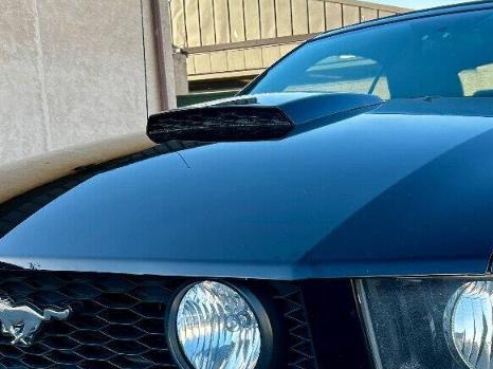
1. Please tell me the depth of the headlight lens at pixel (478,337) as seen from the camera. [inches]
79.7
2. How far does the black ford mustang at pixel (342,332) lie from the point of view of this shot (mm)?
2012
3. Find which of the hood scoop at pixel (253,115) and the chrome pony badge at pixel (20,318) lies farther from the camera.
hood scoop
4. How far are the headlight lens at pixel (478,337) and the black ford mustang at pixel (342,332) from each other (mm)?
233
